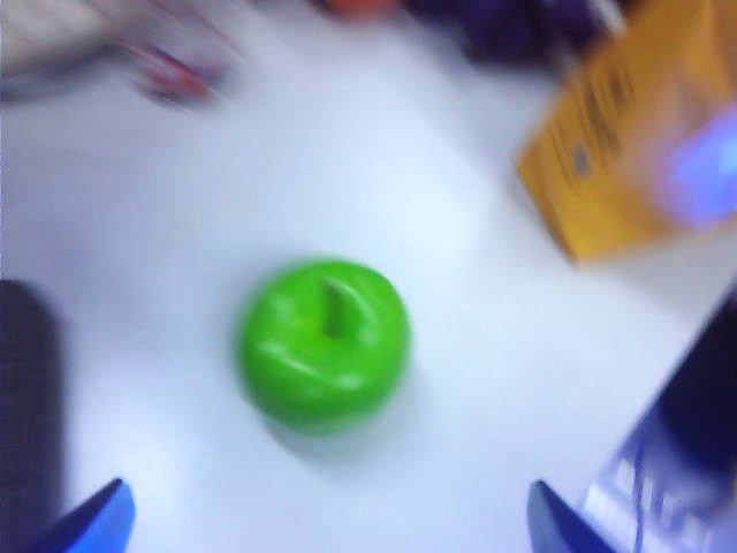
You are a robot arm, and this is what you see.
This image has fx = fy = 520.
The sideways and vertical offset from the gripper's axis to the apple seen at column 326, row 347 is 13 millimetres to the left and 48 millimetres down.
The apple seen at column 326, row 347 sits 212 millimetres from the camera.
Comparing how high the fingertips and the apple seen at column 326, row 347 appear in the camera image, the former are lower.
